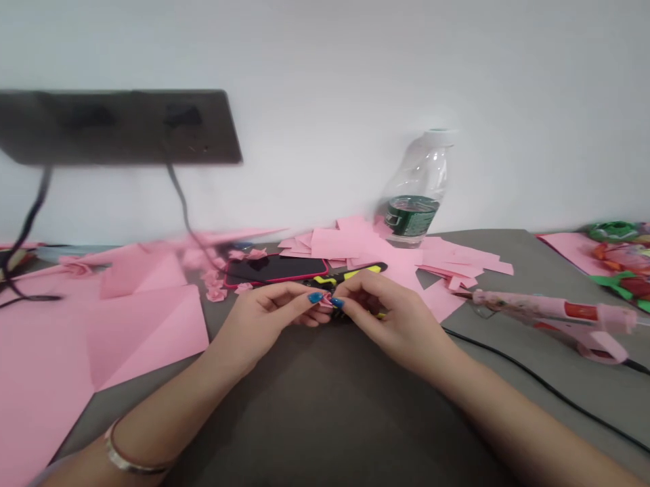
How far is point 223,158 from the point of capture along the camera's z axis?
0.769ft

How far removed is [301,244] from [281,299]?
155mm

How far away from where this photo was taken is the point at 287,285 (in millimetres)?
214

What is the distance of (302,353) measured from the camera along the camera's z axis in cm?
22.0

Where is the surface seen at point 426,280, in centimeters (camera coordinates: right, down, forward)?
(14.0, 6.9, 31.2)

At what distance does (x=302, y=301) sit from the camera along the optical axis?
0.195m

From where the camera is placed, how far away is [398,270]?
32.4 cm

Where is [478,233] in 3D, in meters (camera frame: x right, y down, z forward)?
(0.273, -0.023, 0.413)

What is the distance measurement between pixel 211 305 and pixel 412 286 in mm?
268

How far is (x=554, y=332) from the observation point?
0.258 m

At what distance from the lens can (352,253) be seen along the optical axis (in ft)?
1.098

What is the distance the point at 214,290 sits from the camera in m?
0.259

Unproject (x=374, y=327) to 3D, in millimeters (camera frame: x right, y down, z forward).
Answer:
(41, 94, 184)

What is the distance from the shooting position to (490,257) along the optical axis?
35.2cm
